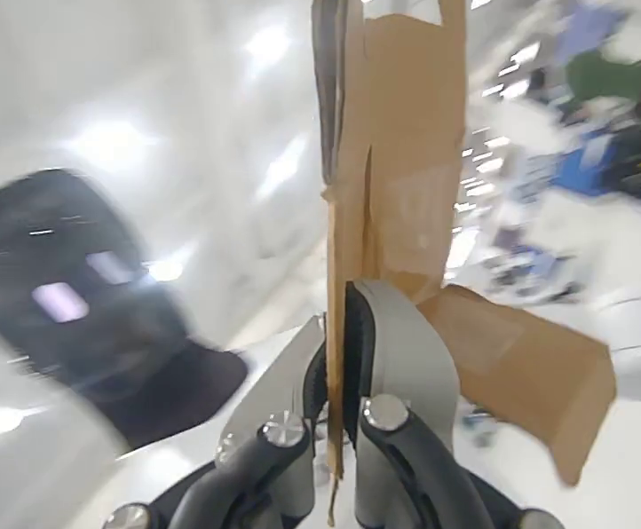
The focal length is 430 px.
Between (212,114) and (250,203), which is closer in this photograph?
(212,114)

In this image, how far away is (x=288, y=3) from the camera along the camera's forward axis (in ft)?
15.799

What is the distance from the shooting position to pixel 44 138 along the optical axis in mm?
3955

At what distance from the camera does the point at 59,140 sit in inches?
159.28

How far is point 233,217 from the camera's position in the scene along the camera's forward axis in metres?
5.533

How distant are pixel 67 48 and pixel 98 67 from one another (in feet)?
0.959

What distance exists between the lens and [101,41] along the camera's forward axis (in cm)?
392.7

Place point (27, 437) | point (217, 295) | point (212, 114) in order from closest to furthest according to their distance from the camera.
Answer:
point (27, 437), point (212, 114), point (217, 295)

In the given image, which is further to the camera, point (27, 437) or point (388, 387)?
point (27, 437)

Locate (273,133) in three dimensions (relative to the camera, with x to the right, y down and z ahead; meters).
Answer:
(-0.503, -1.581, 5.409)

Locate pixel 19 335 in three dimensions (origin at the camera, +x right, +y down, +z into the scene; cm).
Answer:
(-25.7, 5.9, 35.9)

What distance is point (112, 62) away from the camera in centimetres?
405.1

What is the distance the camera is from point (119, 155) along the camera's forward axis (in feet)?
14.576

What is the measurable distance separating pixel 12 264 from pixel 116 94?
447.3 centimetres

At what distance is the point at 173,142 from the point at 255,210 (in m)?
1.355

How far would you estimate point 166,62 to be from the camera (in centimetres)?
435.5

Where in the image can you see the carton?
(402, 130)

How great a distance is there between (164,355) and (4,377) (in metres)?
4.052
